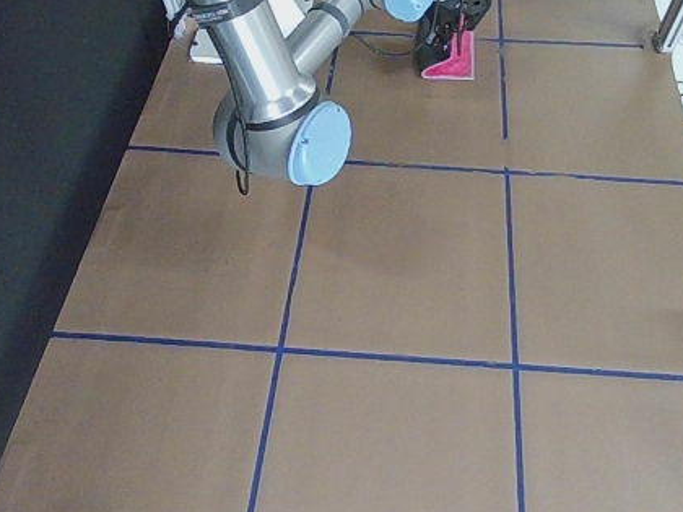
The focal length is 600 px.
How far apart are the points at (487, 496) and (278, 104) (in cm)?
64.6
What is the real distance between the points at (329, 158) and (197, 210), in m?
0.471
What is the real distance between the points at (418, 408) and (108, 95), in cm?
98.0
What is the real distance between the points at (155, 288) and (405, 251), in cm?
46.1
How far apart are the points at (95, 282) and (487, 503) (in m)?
0.768
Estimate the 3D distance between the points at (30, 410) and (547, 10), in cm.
138.0
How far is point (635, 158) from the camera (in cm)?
126.0
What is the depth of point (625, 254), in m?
1.125
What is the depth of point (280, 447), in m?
0.933
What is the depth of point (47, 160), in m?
1.137
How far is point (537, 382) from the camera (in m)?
0.988
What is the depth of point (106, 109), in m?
1.368
